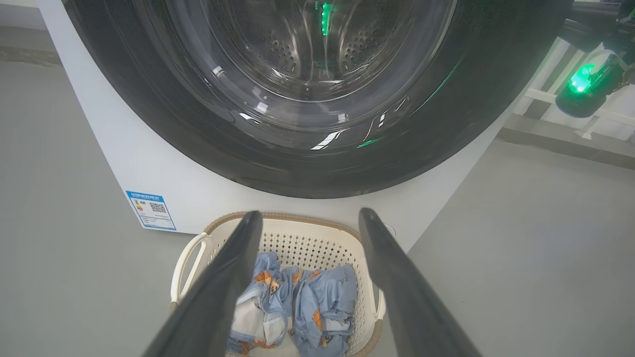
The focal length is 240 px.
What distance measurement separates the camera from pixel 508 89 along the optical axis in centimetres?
24.1

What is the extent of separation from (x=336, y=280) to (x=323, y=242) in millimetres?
89

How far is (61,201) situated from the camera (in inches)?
20.57

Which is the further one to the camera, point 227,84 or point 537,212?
point 537,212

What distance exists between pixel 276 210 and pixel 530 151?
1.26 meters

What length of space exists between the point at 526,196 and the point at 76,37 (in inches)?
46.57

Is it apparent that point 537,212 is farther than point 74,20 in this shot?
Yes

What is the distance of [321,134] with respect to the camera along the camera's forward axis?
1.116 feet

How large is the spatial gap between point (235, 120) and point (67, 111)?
856mm

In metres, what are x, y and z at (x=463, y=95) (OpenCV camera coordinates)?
(0.161, -0.085, 0.266)

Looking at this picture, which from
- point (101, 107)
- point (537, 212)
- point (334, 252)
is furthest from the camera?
point (537, 212)

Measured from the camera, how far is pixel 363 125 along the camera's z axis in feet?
1.08

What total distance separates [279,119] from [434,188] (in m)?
0.28

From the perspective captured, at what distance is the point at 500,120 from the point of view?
0.33m

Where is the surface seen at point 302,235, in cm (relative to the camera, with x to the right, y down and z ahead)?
(-2.8, 12.0, 46.6)

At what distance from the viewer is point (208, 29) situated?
283mm

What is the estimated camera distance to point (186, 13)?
0.852ft

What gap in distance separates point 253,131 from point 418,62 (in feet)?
0.73

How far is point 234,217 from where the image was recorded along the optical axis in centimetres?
42.5

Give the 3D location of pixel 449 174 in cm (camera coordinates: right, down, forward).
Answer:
(21.3, 0.3, 39.0)

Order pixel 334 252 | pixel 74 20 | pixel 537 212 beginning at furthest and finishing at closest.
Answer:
pixel 537 212 > pixel 334 252 > pixel 74 20

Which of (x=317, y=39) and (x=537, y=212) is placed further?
(x=537, y=212)

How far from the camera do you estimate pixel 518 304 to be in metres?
0.53
